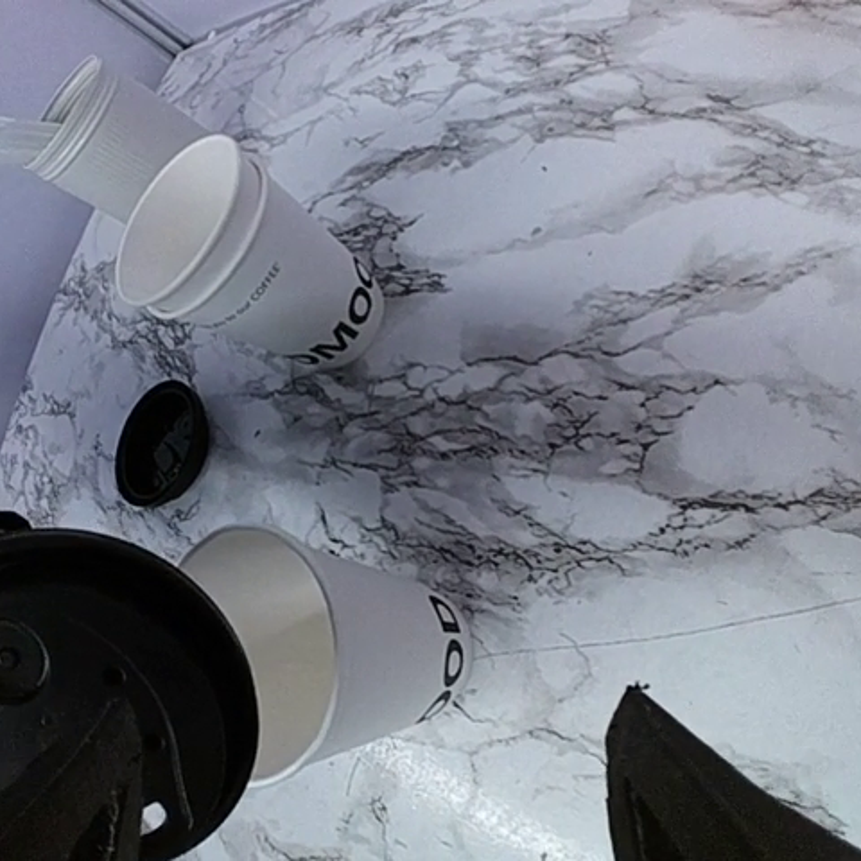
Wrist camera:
The white cup located at (x=223, y=252) is the target. How far do I shift sideways and vertically to align? A rough figure will do. 59 mm left / 45 mm up
How far should the hand move laterally to line up with the black lid located at (x=162, y=449)? A rough figure will do. 146 mm left
After a 100 mm push forward along its pointing axis, is the end effector still shy of the black lid located at (x=162, y=449)? Yes or no? yes
